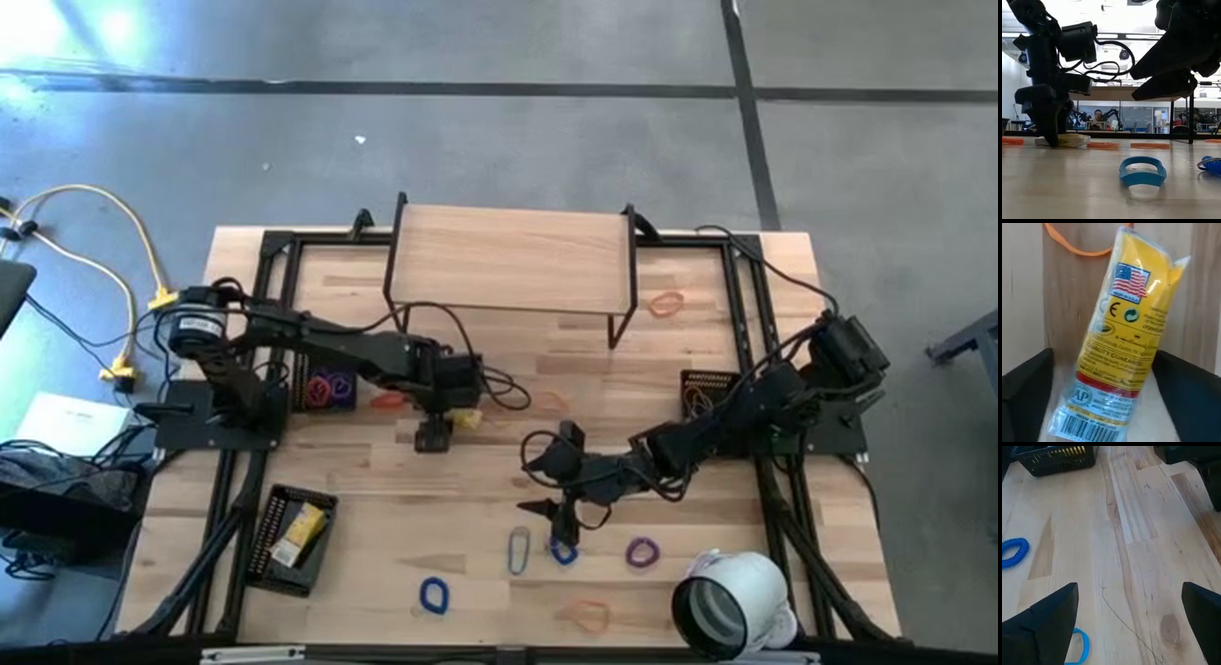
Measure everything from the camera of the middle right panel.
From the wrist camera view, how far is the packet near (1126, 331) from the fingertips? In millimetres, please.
29
